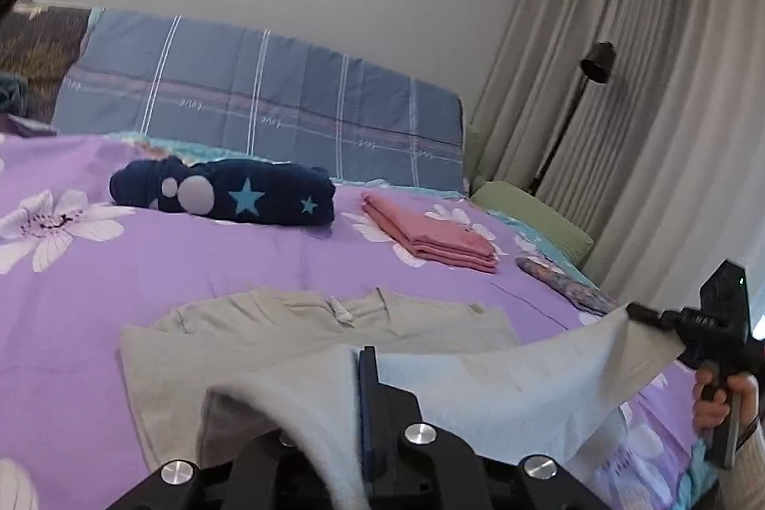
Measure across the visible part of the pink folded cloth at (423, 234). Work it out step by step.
Physical span ≈ 28.3 cm
Edge pixels: (366, 214), (499, 261)
Span in pixels = √((499 - 366)² + (261 - 214)²) = 141 px
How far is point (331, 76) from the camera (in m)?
1.22
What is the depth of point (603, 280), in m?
1.27
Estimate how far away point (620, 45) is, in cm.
109.5
